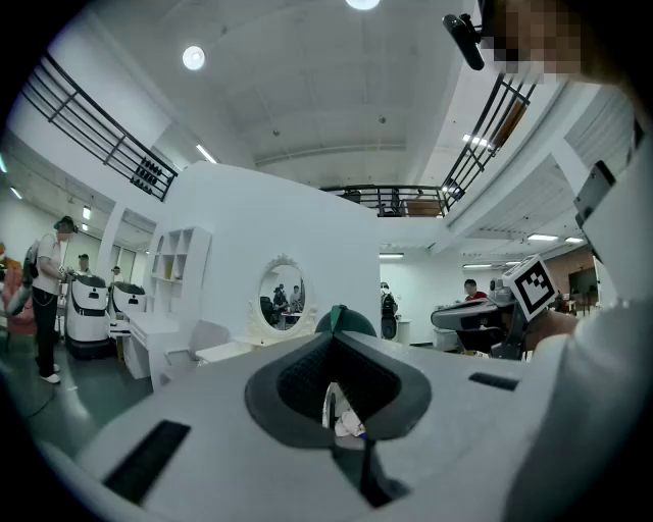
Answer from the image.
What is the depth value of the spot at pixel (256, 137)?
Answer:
388 centimeters, roughly.
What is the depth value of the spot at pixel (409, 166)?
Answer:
448 centimeters, roughly.
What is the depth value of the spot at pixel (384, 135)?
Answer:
380 centimeters, roughly.
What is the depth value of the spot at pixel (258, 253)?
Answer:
144 centimeters, roughly.
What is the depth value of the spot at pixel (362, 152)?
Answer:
448 centimeters, roughly.
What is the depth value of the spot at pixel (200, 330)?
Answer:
126 centimeters, roughly.
